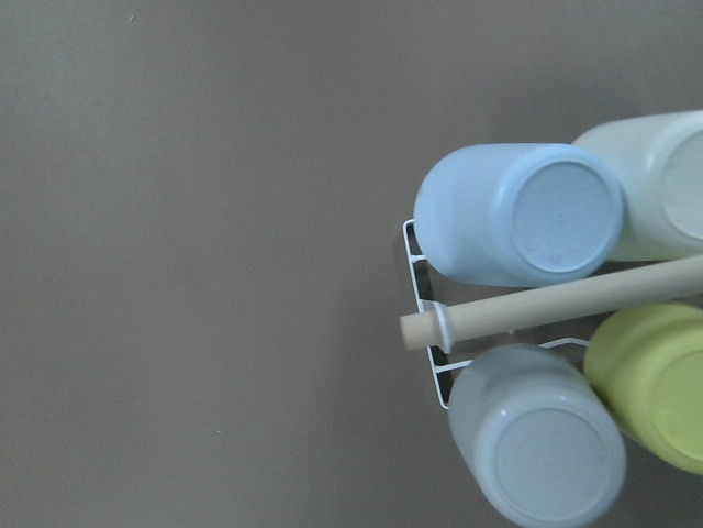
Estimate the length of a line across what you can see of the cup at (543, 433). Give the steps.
True span ≈ 6.5 cm
Endpoints: (475, 479), (597, 398)
Apparent span = √((597 - 475)² + (479 - 398)²) = 146 px
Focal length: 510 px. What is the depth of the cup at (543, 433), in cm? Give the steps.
Distance from the camera = focal length · true span / apparent span = 510 · 6.5 / 146 = 22.7 cm
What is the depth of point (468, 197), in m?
0.23
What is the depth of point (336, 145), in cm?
37.8
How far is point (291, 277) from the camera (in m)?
0.38
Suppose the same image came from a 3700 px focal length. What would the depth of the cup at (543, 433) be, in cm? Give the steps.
Distance from the camera = focal length · true span / apparent span = 3700 · 6.5 / 146 = 164.7 cm
